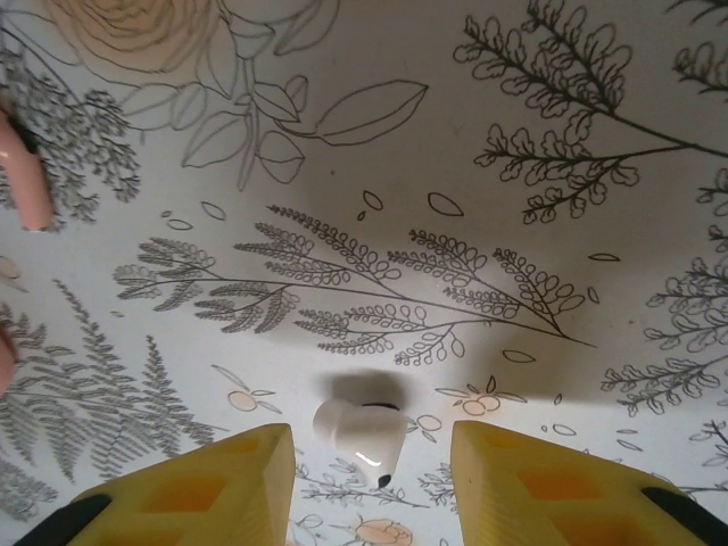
Relative position in the image: is the coral-pink earbud at pixel (29, 182) right or left of the white earbud at pixel (362, 437)?
(A) left
(B) right
(A) left
For the coral-pink earbud at pixel (29, 182) to reach the white earbud at pixel (362, 437), which vertical direction in the image does it need to move?
(A) down
(B) up
(A) down
